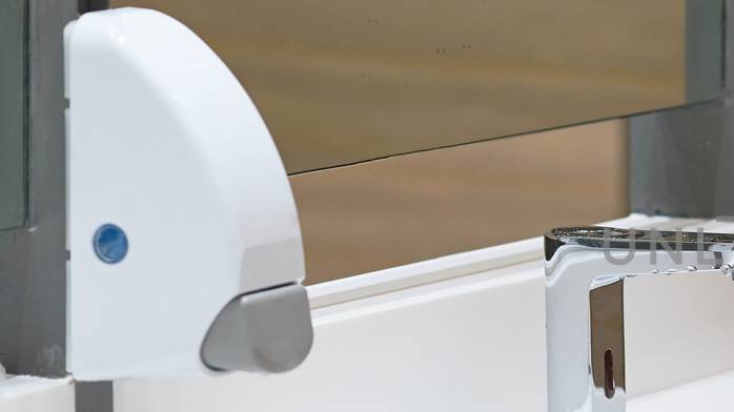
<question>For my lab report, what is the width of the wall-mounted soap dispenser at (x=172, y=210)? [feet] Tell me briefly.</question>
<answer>About 0.4 feet.</answer>
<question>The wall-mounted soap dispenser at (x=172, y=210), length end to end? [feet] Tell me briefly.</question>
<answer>0.7 feet.</answer>
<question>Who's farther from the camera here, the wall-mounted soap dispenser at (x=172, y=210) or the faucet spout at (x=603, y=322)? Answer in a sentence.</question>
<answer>The faucet spout is more distant.</answer>
